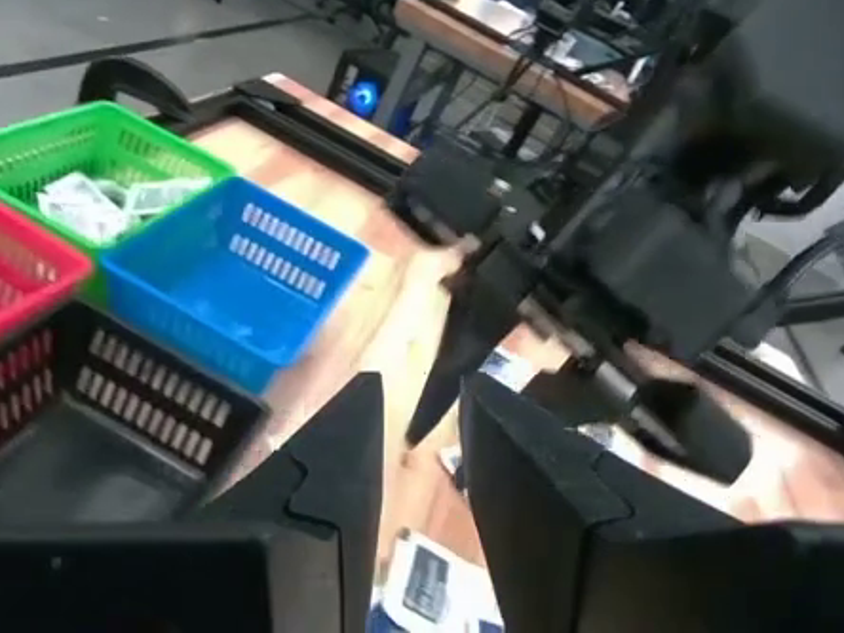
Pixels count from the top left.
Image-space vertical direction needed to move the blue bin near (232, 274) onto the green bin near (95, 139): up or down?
up
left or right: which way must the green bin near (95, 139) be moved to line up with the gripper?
right
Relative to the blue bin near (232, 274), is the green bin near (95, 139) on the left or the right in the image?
left
